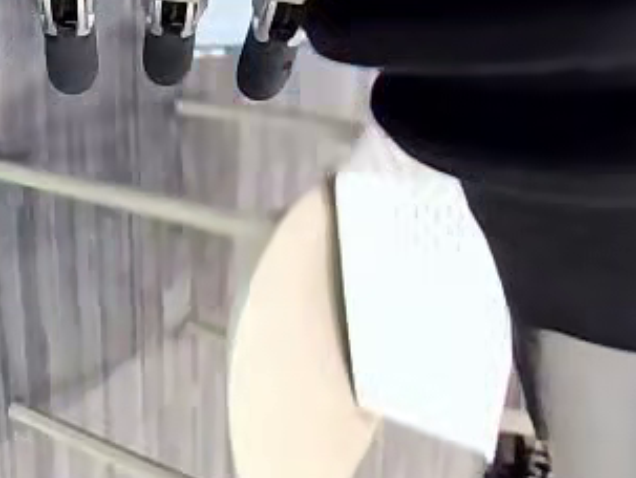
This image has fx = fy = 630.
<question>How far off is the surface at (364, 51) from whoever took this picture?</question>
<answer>7.7 centimeters</answer>
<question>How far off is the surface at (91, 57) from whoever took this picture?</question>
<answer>15.3 centimeters</answer>
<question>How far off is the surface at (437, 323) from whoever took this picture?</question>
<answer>61.4 centimeters</answer>
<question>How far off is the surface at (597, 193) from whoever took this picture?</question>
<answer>8.4 centimeters</answer>
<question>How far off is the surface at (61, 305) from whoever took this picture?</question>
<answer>87.8 centimeters</answer>
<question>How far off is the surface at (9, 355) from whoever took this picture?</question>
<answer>81.5 centimeters</answer>
